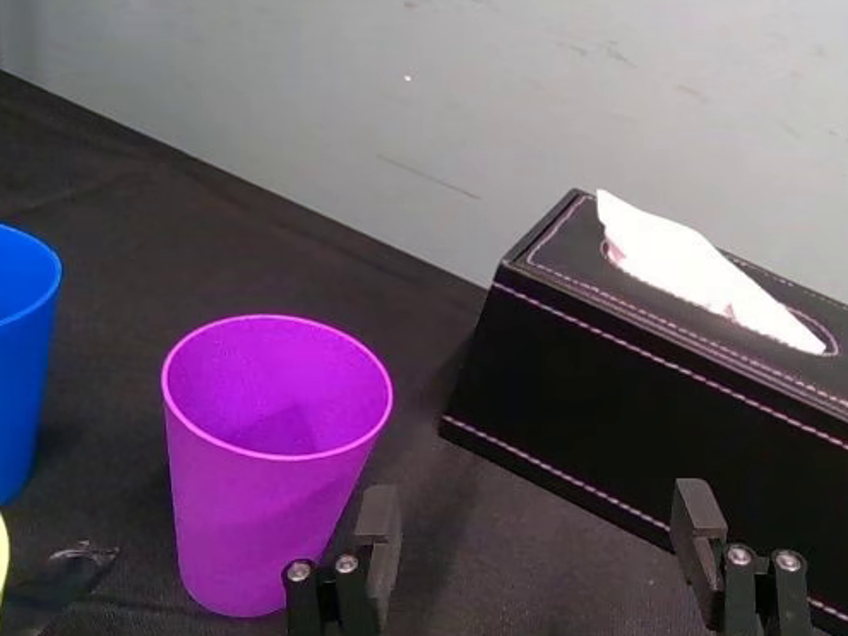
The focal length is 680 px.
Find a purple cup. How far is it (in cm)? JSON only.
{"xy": [274, 398], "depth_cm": 23.0}
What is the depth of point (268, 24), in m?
0.708
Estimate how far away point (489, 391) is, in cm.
29.5
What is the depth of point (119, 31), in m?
0.776
